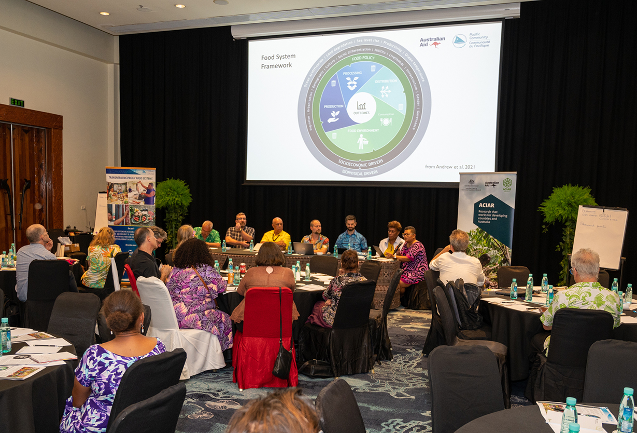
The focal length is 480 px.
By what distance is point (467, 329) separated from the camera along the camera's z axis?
4.66m

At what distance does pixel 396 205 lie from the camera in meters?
8.99

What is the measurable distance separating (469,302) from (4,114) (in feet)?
27.7

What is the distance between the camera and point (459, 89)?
8.30 m

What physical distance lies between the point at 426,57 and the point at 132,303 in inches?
291

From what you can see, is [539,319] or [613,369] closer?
[613,369]

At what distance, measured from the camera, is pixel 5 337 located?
2.79 metres

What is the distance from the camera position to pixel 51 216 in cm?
964

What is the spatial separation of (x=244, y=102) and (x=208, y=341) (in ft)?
21.0

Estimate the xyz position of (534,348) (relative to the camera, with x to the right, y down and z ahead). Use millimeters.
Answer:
(1820, 1111, 4066)

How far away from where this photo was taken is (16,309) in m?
5.34

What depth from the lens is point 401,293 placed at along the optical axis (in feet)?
25.4

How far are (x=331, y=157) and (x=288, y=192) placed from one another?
126 centimetres

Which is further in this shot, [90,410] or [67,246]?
[67,246]

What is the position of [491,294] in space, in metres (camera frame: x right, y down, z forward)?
(1.83, 0.82, 5.11)

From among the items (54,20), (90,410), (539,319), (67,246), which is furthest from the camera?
(54,20)

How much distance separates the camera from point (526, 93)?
8.12 metres

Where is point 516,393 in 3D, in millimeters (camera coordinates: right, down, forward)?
(1763, 1572, 4301)

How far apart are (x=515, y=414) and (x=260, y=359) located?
2.55 m

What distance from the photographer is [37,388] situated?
2355 mm

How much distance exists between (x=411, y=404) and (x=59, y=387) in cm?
262

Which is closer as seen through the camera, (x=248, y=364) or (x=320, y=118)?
(x=248, y=364)

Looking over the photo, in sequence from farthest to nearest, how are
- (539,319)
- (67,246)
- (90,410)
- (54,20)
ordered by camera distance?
(54,20)
(67,246)
(539,319)
(90,410)
